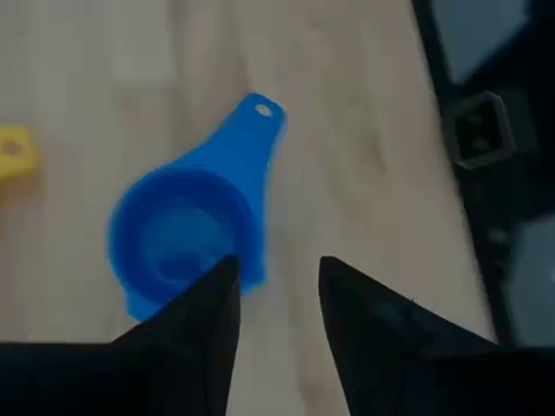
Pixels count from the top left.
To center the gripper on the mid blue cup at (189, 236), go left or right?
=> Left.
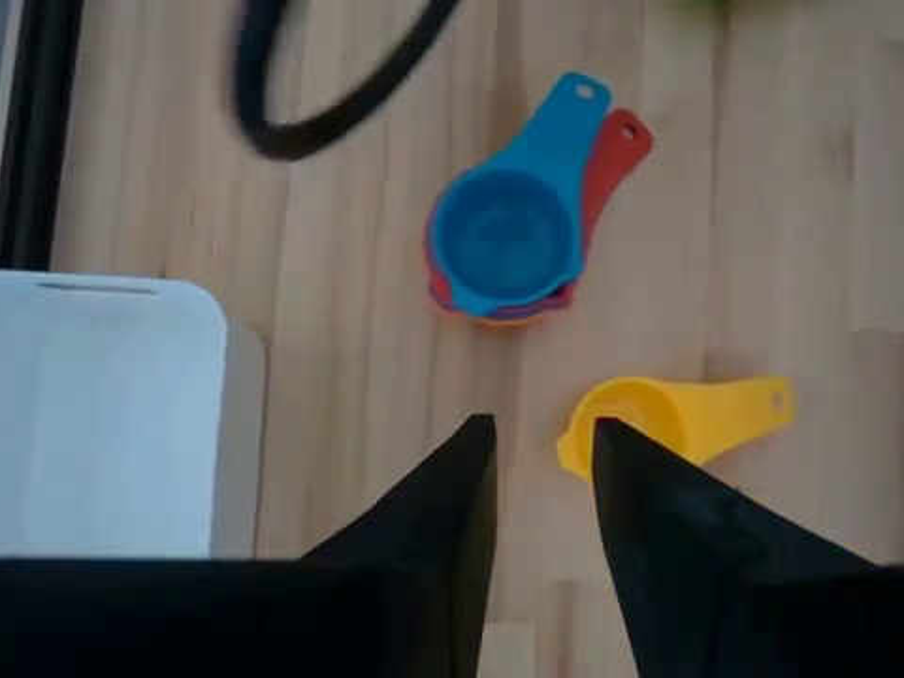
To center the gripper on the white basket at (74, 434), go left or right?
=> Left.
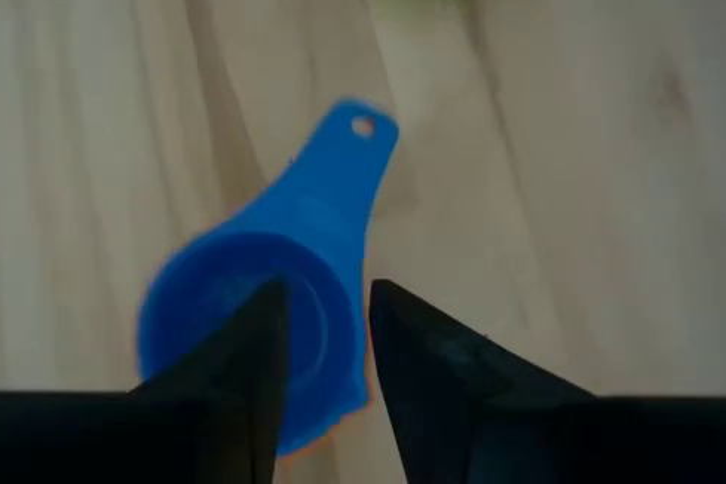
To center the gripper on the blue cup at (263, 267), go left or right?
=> Left.
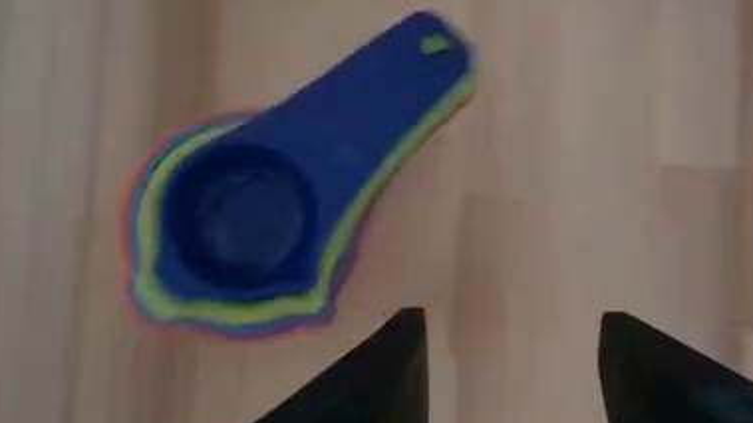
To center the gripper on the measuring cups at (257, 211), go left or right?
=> Left.
